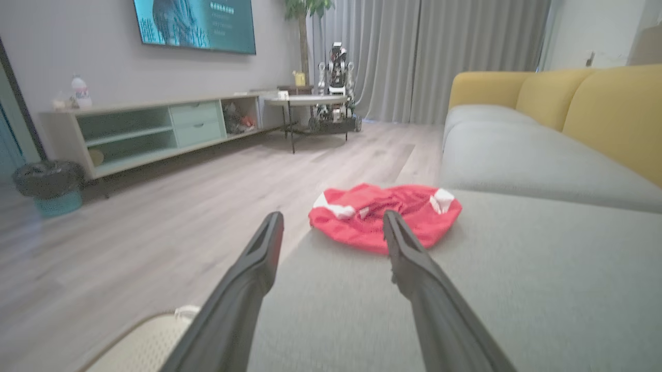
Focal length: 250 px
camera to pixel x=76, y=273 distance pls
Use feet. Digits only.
3.0
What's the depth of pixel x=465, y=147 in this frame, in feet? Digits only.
3.3
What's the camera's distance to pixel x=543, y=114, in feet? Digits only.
5.5
